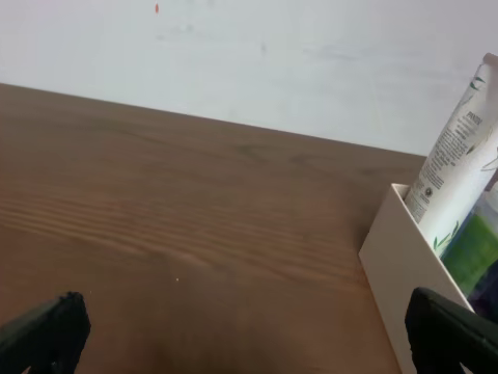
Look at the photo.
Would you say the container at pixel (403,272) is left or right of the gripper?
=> right
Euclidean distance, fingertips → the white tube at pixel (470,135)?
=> approx. 23.2 cm
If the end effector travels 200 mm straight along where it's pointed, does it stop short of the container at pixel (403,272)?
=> no
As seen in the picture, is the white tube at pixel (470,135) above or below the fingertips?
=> above
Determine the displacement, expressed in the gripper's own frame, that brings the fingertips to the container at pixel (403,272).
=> right 13.1 cm, down 10.5 cm, forward 13.9 cm
